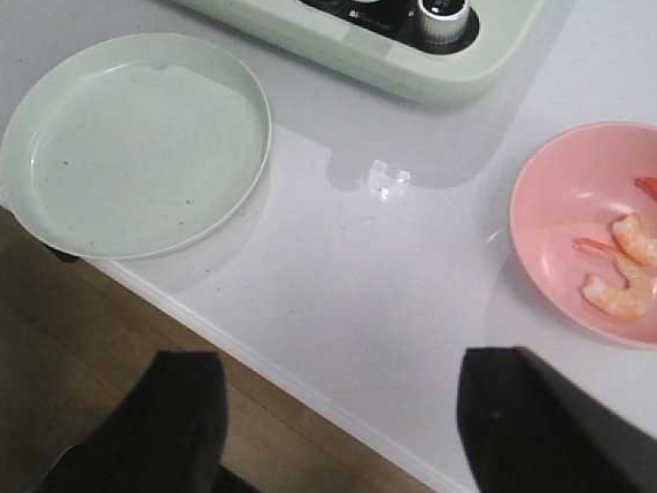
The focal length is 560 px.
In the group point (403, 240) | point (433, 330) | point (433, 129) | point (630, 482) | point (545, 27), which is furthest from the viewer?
point (545, 27)

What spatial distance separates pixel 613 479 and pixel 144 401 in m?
0.070

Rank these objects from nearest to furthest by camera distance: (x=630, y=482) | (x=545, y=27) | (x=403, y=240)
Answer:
(x=630, y=482), (x=403, y=240), (x=545, y=27)

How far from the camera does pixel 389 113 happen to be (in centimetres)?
41.4

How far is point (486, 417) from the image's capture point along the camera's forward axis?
95 mm

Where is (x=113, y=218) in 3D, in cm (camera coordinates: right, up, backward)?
(-14.4, 1.9, -38.1)

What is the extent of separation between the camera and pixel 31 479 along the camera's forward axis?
1.090m

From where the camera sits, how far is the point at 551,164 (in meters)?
0.336

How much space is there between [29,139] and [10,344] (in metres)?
0.961

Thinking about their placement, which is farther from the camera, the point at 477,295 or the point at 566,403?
the point at 477,295

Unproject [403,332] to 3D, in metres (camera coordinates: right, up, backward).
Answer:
(0.046, -0.053, -0.347)

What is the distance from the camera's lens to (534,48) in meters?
0.433

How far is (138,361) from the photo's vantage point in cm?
116.5

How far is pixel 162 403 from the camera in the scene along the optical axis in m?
0.094

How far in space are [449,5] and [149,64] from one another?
22.9cm

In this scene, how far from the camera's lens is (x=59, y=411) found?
113.8 centimetres

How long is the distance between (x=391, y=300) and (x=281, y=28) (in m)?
0.199

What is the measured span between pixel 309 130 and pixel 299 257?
101mm

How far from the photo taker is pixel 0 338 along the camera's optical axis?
121.3 cm

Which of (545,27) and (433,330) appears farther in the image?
(545,27)

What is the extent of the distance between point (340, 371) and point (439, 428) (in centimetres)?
6.4

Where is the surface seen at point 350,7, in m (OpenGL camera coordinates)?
(0.015, 0.158, -0.375)

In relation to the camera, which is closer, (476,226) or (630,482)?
(630,482)
